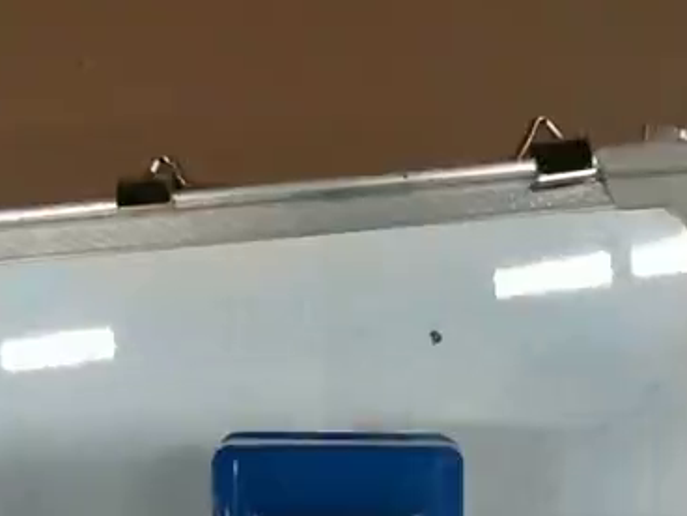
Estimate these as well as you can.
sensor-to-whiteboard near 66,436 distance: 8.3 inches.
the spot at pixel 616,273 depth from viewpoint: 8.0 inches.
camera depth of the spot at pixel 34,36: 9.5 inches.
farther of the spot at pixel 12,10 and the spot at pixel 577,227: The spot at pixel 12,10.
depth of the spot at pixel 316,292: 8.3 inches.
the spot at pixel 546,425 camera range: 7.9 inches.
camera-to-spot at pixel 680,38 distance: 8.8 inches.
